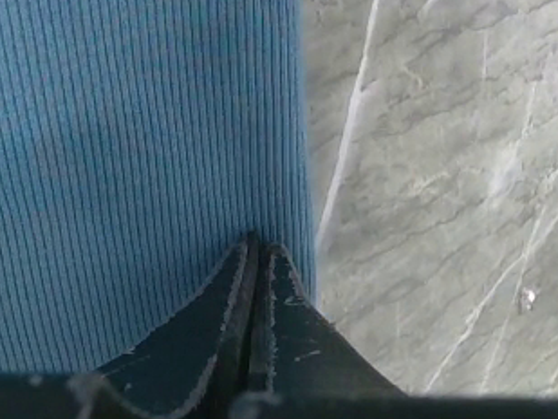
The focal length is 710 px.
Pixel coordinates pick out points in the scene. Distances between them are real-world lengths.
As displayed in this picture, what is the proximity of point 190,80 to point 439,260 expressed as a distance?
0.292 ft

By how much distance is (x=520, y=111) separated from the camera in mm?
176

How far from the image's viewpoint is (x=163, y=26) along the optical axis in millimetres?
125

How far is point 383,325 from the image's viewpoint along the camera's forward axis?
18.7 centimetres

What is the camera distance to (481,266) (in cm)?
19.5

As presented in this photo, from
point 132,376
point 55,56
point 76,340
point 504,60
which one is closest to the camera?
point 132,376

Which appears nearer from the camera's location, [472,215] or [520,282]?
[472,215]

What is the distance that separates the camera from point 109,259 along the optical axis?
0.14 meters

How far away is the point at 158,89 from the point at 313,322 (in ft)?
0.18

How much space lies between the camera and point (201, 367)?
8.3 centimetres

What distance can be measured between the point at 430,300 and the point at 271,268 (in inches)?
3.12

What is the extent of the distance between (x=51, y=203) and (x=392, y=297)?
0.09 meters

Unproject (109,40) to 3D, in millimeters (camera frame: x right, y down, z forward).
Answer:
(-29, -29, 121)

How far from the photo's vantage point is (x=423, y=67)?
15.6 cm

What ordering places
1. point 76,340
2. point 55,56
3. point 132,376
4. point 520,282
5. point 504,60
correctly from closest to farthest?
point 132,376 → point 55,56 → point 76,340 → point 504,60 → point 520,282

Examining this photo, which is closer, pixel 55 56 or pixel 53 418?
pixel 53 418

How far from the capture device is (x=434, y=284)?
0.19m

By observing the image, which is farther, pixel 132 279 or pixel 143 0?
pixel 132 279

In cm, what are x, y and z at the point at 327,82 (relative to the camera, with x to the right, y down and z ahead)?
(1.0, -2.7, 14.6)

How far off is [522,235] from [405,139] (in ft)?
0.19

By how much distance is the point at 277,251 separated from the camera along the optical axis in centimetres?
13.7

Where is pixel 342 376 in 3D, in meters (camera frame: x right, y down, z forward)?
(0.007, 0.019, 0.081)

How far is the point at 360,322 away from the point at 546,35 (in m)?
0.09
